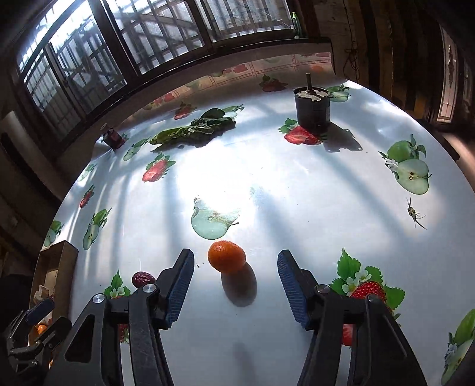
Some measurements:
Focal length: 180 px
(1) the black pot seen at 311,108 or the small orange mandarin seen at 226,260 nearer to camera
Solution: small orange mandarin
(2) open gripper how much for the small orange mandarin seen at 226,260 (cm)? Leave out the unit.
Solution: 3.4
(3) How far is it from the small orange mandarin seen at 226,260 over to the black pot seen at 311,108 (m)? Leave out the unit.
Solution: 0.243
